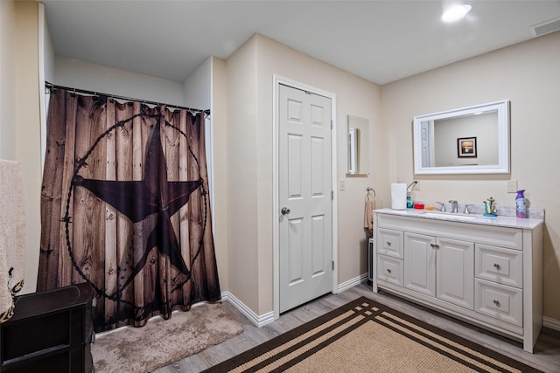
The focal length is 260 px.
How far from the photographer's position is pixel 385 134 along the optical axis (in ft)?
10.8

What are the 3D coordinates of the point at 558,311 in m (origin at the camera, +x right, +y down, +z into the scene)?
(2.27, 1.02, 2.10)

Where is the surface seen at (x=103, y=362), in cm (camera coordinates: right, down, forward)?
(-119, 119, 175)

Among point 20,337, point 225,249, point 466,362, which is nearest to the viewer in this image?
point 20,337

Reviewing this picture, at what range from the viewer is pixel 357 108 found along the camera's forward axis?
300 centimetres

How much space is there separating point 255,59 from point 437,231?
2176 millimetres

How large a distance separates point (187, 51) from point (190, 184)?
1254 millimetres

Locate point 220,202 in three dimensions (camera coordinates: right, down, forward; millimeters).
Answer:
(-601, 160, 2629)

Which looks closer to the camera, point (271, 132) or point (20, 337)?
point (20, 337)

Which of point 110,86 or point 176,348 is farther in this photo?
point 110,86

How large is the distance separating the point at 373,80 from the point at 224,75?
179 cm

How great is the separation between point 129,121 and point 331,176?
6.36 ft

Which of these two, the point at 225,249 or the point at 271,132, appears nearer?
the point at 271,132

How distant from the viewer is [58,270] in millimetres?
1868

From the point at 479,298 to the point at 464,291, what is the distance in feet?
0.36

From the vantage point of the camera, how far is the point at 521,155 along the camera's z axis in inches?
89.4

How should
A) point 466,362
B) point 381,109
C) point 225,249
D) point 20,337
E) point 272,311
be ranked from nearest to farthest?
point 20,337
point 466,362
point 272,311
point 225,249
point 381,109

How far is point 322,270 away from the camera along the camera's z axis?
2643 millimetres

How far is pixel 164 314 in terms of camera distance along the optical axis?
7.46 ft

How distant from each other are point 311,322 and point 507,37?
293cm

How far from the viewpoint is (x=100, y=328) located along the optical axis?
2.04 metres

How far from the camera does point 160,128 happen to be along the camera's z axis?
233 cm

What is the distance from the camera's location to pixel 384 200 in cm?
328
